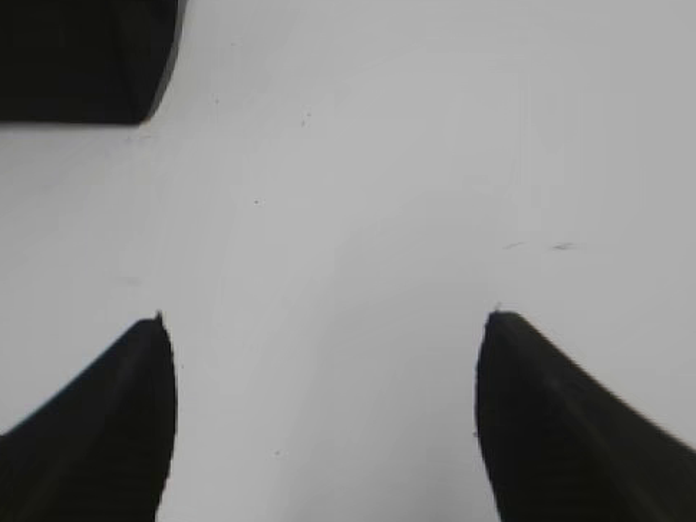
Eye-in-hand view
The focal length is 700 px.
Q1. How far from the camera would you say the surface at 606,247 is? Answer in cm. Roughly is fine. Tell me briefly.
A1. Depth: 40 cm.

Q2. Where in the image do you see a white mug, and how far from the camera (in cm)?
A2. No white mug in view, so I can't say.

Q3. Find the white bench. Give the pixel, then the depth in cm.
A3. 449,125, 44 cm

